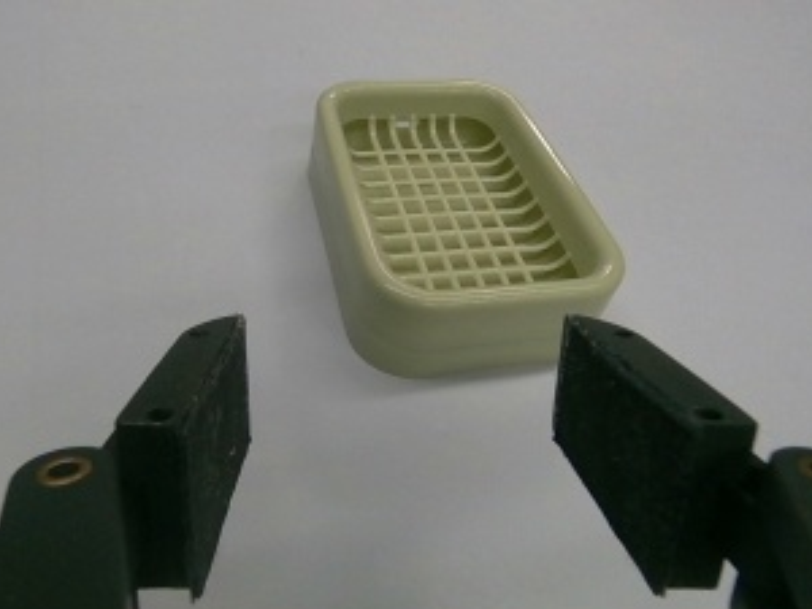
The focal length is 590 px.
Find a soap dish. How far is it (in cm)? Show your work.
Position in the image: (461, 226)
Opposite edges: (324, 237), (590, 207)
Size in the image = sqrt((590 - 324)^2 + (237 - 207)^2) = 268 px
Actual size ≈ 9.2 cm
Depth = focal length * actual size / size in the image = 590 * 9.2 / 268 = 20.3 cm
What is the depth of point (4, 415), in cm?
16.9
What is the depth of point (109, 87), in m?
0.28
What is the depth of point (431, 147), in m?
0.25
